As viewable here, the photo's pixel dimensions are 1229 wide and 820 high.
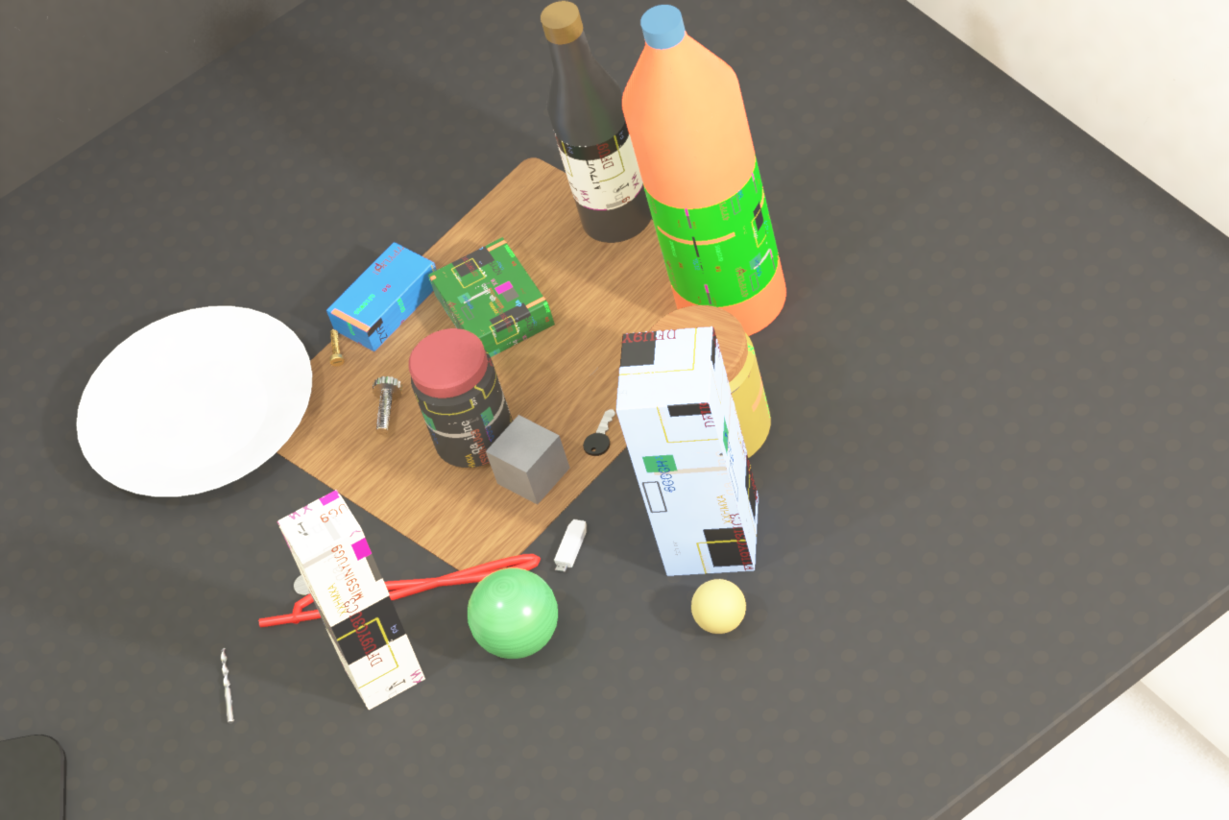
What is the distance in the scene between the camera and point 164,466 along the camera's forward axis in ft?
8.370

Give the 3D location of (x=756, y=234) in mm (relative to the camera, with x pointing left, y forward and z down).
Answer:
(-109, 2455, -134)

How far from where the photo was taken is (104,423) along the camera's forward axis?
2579 millimetres

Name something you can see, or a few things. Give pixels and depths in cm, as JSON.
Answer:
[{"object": "bolt", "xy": [386, 396], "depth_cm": 253.6}]

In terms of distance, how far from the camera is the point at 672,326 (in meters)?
2.405

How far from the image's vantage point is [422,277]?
2.600 metres

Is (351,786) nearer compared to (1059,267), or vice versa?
(351,786)

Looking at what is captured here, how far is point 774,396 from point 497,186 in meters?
0.346

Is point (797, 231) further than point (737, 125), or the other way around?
point (797, 231)

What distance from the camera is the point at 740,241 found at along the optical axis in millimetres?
2446

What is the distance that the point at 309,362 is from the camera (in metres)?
2.565

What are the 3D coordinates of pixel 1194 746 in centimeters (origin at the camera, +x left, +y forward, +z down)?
(-57.3, 316.1, 33.2)

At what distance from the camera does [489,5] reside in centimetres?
282.4

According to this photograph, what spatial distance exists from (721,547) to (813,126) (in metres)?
0.456

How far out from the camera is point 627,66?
274.2 cm

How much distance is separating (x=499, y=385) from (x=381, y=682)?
0.847 ft

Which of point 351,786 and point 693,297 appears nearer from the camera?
point 351,786

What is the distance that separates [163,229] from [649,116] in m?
0.560
